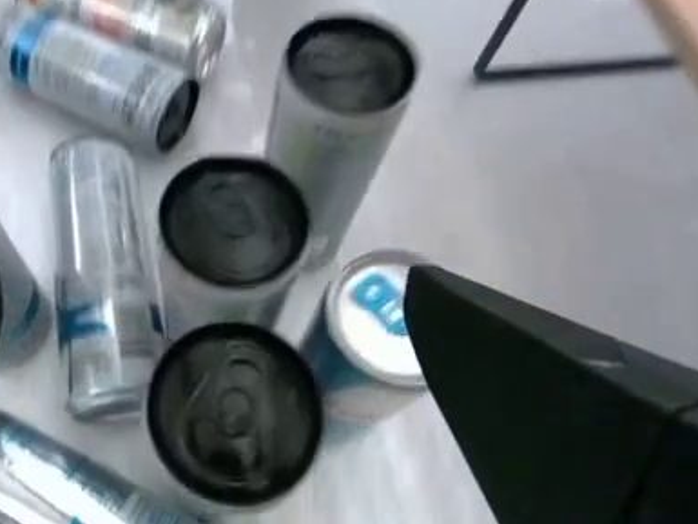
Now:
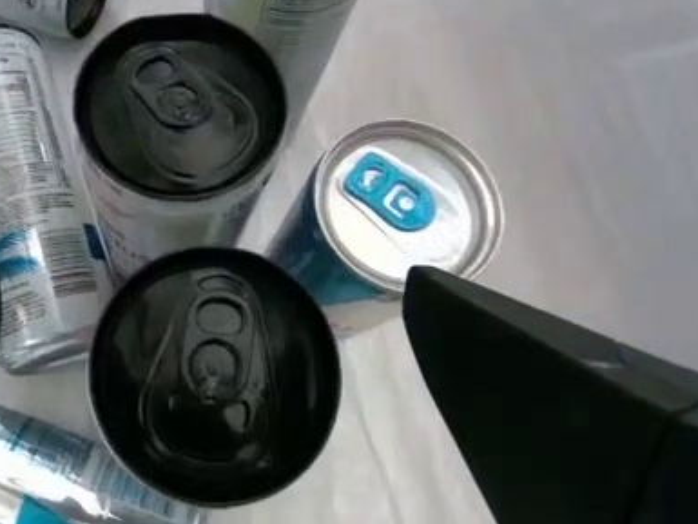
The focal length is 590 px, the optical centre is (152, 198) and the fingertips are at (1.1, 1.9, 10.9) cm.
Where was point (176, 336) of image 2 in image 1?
[212, 384]
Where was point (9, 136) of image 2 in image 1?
[100, 225]
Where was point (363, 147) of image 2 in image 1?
[371, 267]
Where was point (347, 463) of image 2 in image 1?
out of view
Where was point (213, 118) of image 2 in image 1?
[257, 232]
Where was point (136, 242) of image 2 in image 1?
[192, 317]
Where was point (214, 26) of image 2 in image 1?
[266, 170]
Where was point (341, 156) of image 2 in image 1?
[353, 272]
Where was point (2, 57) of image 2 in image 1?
[102, 162]
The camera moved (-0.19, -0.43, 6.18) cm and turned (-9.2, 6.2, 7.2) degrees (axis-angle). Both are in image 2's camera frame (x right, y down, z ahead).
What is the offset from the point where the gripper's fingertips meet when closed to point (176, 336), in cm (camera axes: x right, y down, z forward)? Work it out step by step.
In image 1: (212, 384)
Lens distortion: small
With the camera's turn undone = (212, 384) rotated by (9.2, -6.2, -7.2) degrees = (163, 279)
Parallax in y = 279 - 336 = -57 px
Pixels from centre = 279 - 198 = 81 px
Depth = (focal length × move down - pixels from centre × move ahead) / parallax = (590 × (-0.43) - 81 × 6.18) / (-57) = (-253.7 - 500.58) / (-57) = -754.28 / (-57) = 13.2 cm
Right of the camera = (x - centre x) × depth / focal length = (176 - 152) × 13.2 / 590 = 0.5 cm
Down from the camera = (y - centre y) × depth / focal length = (336 - 198) × 13.2 / 590 = 3.1 cm
From the fingertips = (right, down, depth) - fingertips = (0.5, 3.1, 13.2) - (1.1, 1.9, 10.9) = (-0.6, 1.2, 2.3) cm
Between the fingers? no
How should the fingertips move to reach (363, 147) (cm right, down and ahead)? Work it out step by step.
In image 1: (371, 267)
Lens distortion: small
With the camera's turn undone = (371, 267) rotated by (9.2, -6.2, -7.2) degrees = (301, 148)
Parallax in x = 301 - 363 = -62 px
Pixels from centre = 301 - 152 = 149 px
Depth = (focal length × move right - pixels from centre × move ahead) / parallax = (590 × (-0.19) - 149 × 6.18) / (-62) = (-112.1 - 920.82) / (-62) = -1032.92 / (-62) = 16.7 cm
Right of the camera = (x - centre x) × depth / focal length = (363 - 152) × 16.7 / 590 = 6.0 cm
Down from the camera = (y - centre y) × depth / focal length = (147 - 198) × 16.7 / 590 = -1.4 cm
From the fingertips = (right, down, depth) - fingertips = (6.0, -1.4, 16.7) - (1.1, 1.9, 10.9) = (4.9, -3.3, 5.8) cm
Between the fingers? no
